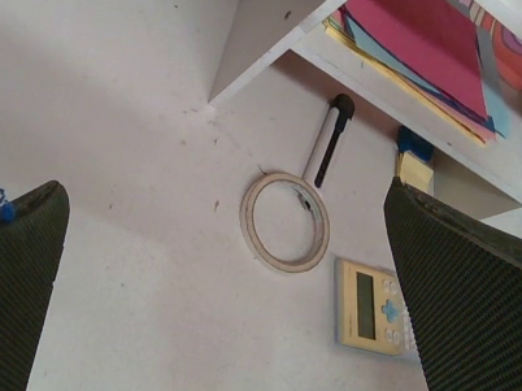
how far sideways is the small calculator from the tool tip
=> From here, 13.6 cm right.
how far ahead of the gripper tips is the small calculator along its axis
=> 8.6 cm along the approach axis.
